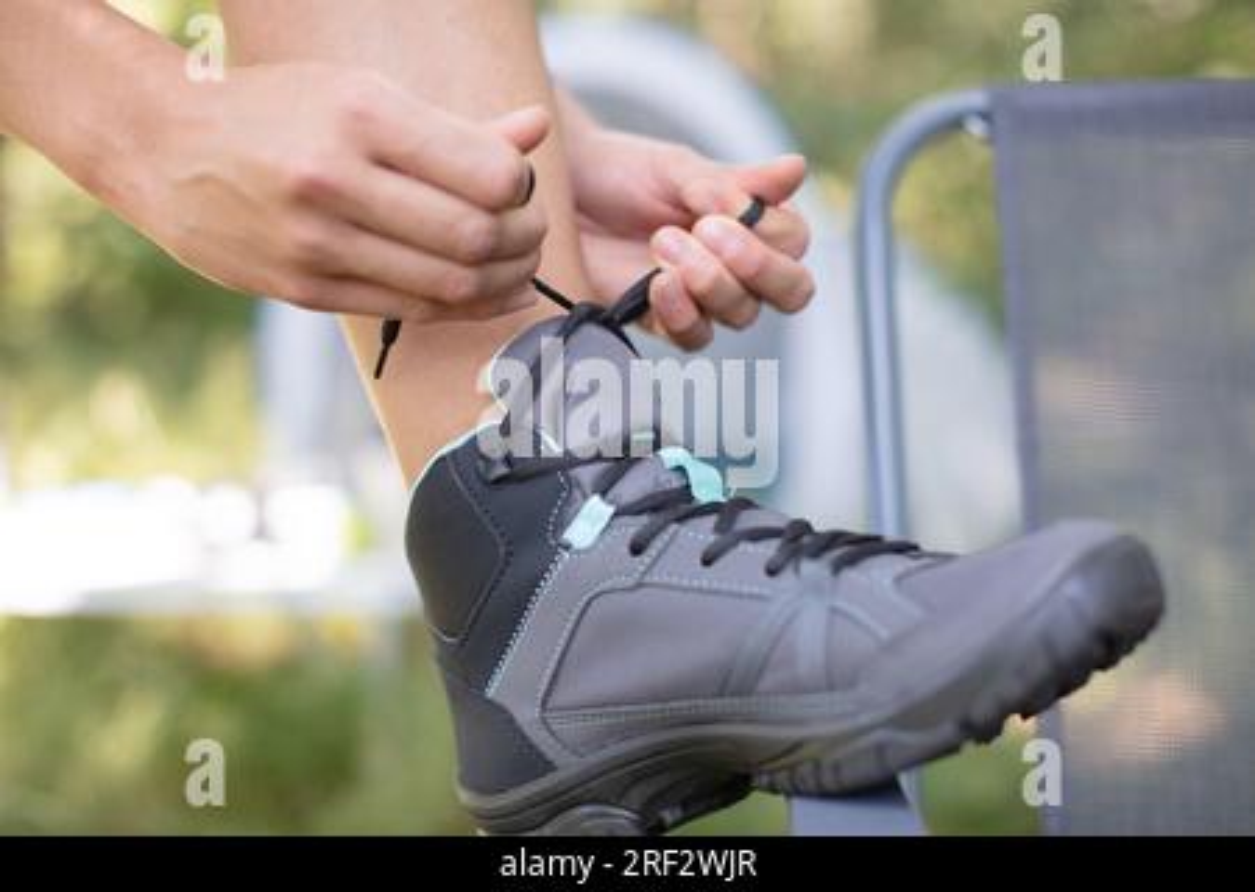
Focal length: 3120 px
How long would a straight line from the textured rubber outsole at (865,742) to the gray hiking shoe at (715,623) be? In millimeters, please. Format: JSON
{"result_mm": 82}
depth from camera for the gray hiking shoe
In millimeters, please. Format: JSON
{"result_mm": 1164}
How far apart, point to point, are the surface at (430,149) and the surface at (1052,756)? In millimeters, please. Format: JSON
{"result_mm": 519}
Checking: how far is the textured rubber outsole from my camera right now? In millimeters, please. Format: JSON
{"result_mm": 1115}
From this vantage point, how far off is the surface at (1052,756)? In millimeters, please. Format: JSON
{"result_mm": 1478}
